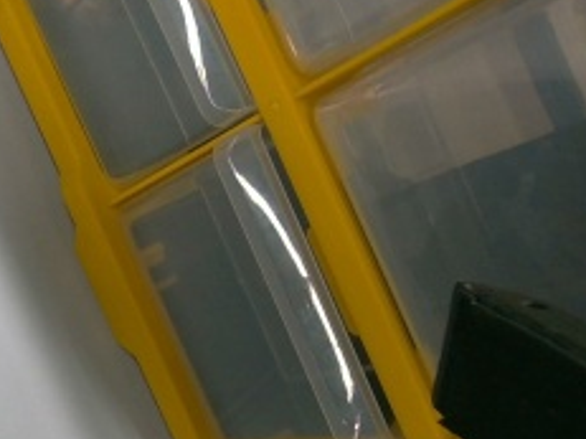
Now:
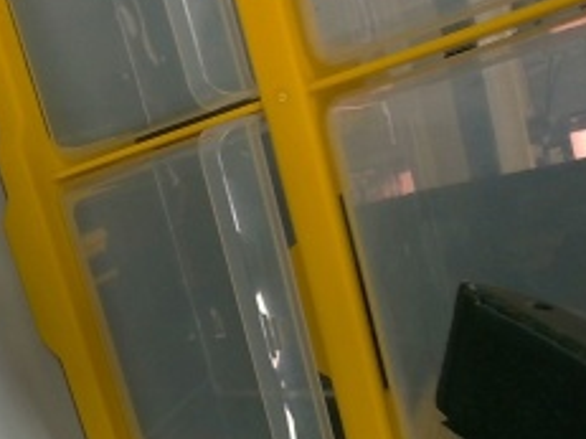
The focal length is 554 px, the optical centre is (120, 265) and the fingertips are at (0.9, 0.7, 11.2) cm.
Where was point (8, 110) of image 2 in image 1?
[66, 153]
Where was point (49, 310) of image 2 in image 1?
[122, 317]
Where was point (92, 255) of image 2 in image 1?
[152, 265]
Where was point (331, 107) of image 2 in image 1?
[317, 109]
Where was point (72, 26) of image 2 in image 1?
[108, 79]
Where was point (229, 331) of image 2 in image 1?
[272, 315]
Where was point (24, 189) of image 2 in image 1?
[87, 216]
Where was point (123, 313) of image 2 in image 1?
[184, 312]
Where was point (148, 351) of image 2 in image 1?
[210, 342]
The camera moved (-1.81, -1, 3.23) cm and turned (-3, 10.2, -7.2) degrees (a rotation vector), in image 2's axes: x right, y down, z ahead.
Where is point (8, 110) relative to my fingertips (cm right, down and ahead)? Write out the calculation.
Match in image 1: (66, 153)
Lens distortion: small
Corrected for the turn = (66, 153) rotated by (3, -10.2, 7.2) degrees = (-20, 106)
Parallax in x = -20 - 8 = -28 px
Pixels from centre = -20 - 120 = -140 px
Depth = (focal length × move right - pixels from centre × move ahead) / parallax = (554 × (-1.81) - (-140) × 3.23) / (-28) = (-1002.74 - (-452.2)) / (-28) = -550.54 / (-28) = 19.7 cm
Right of the camera = (x - centre x) × depth / focal length = (8 - 120) × 19.7 / 554 = -4.0 cm
Down from the camera = (y - centre y) × depth / focal length = (110 - 265) × 19.7 / 554 = -5.5 cm
Offset = (right, down, depth) - fingertips = (-4.0, -5.5, 19.7) - (0.9, 0.7, 11.2) = (-4.9, -6.2, 8.5) cm
Would closing now pinch that exact spot? no
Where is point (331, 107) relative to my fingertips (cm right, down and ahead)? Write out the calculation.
Match in image 1: (317, 109)
Lens distortion: small
Corrected for the turn = (317, 109) rotated by (3, -10.2, 7.2) degrees = (233, 105)
Parallax in x = 233 - 331 = -98 px
Pixels from centre = 233 - 120 = 113 px
Depth = (focal length × move right - pixels from centre × move ahead) / parallax = (554 × (-1.81) - 113 × 3.23) / (-98) = (-1002.74 - 364.99) / (-98) = -1367.73 / (-98) = 14.0 cm
Right of the camera = (x - centre x) × depth / focal length = (331 - 120) × 14.0 / 554 = 5.3 cm
Down from the camera = (y - centre y) × depth / focal length = (107 - 265) × 14.0 / 554 = -4.0 cm
Offset = (right, down, depth) - fingertips = (5.3, -4.0, 14.0) - (0.9, 0.7, 11.2) = (4.4, -4.7, 2.8) cm
Would closing now pinch that exact spot? no
